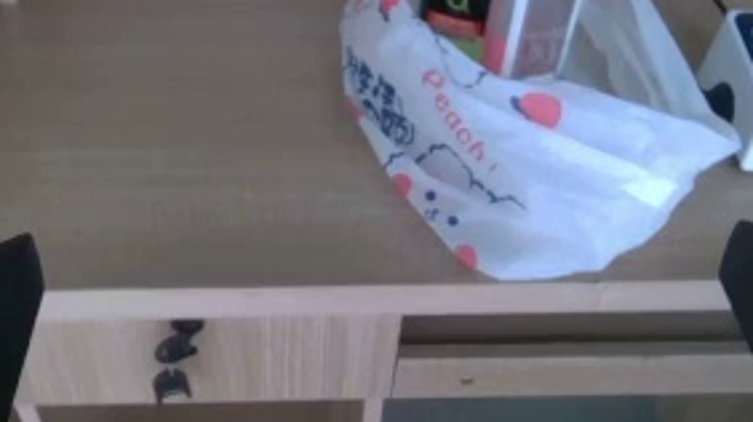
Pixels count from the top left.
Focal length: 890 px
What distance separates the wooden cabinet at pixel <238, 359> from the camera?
about 585 millimeters
